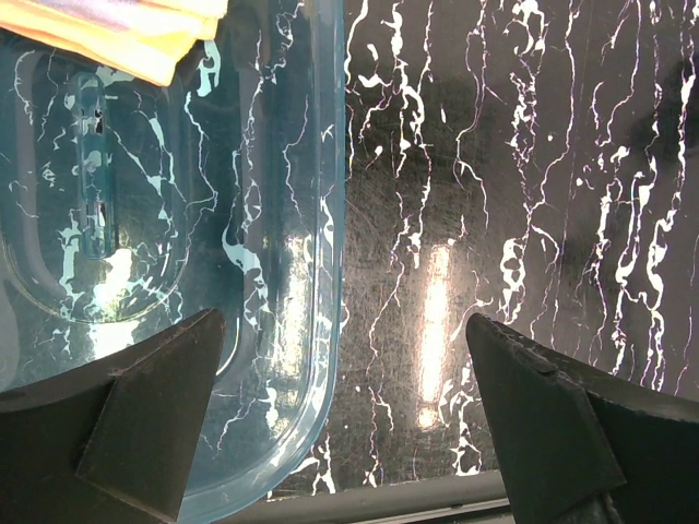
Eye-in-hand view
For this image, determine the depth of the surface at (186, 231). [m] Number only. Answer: 0.269
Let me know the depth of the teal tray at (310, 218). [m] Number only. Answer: 0.294
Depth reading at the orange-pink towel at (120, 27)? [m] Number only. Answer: 0.224
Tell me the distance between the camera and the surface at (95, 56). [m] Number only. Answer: 0.228
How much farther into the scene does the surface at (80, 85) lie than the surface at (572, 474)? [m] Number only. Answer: 0.163
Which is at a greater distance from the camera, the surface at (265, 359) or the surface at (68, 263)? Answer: surface at (265, 359)
